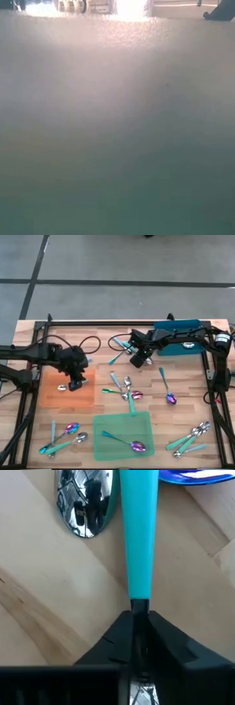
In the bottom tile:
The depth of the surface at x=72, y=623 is 0.106m.
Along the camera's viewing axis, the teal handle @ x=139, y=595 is 0.089m out.
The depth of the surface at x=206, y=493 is 0.096m.
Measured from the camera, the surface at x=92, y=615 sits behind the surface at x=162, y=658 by 0.030m.
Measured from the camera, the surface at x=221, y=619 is 0.105m away.
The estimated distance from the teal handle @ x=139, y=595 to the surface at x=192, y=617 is 0.034m.
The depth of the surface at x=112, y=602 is 0.104m.
